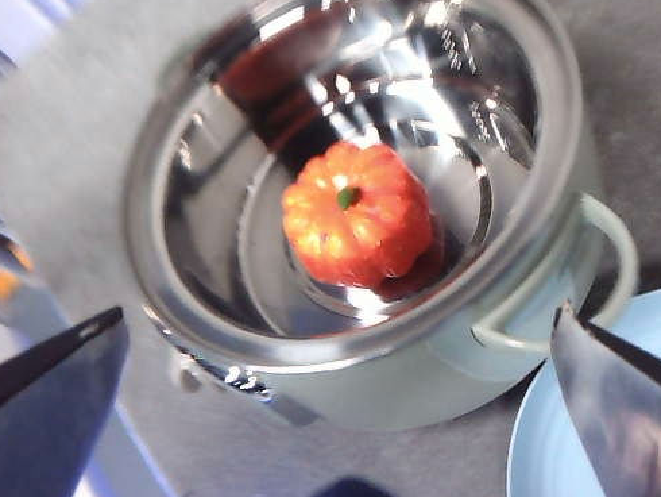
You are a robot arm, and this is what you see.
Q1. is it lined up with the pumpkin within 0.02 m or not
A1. nope

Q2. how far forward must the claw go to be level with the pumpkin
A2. 0.166 m

